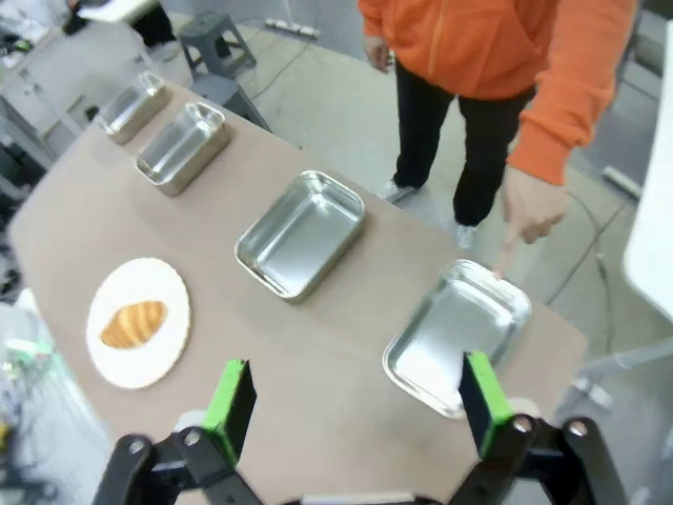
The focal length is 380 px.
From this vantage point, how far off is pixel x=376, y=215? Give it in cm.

Approx. 59.0 cm.

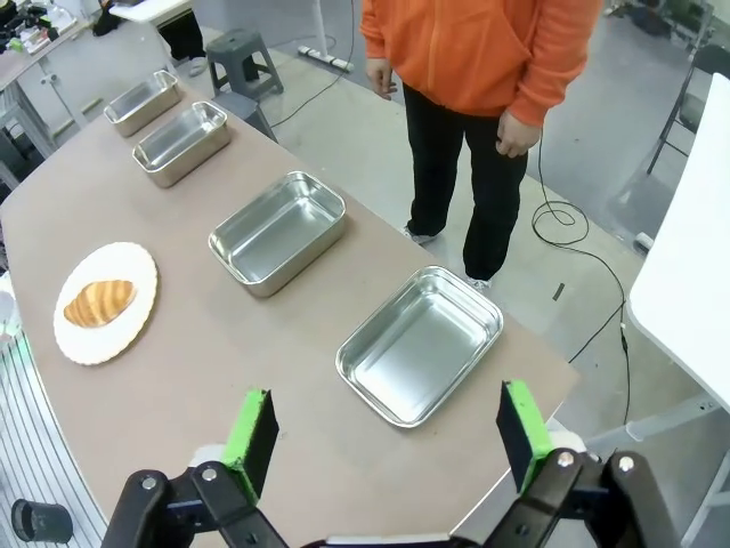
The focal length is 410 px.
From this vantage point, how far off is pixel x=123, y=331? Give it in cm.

Approx. 54.4 cm.

